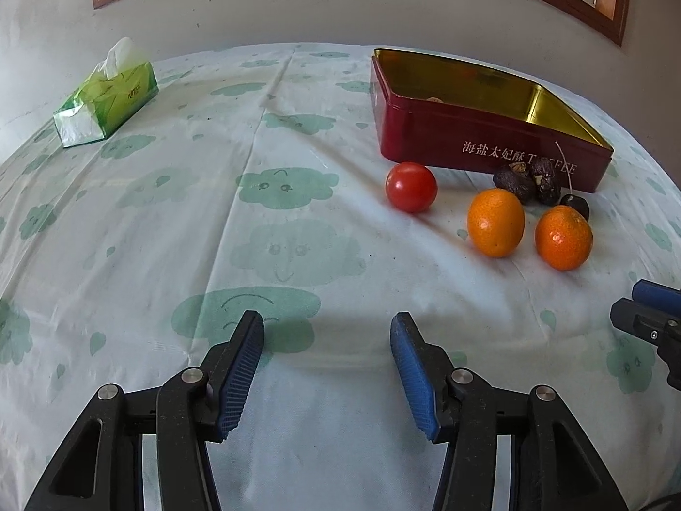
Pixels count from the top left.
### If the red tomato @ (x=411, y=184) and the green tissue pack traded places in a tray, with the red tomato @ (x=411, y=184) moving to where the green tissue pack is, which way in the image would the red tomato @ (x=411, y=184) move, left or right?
left

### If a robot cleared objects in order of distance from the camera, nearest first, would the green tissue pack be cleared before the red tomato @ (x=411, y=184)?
no

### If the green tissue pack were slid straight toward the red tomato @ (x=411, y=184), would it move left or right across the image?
right

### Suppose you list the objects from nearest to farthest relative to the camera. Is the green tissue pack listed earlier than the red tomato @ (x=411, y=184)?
no

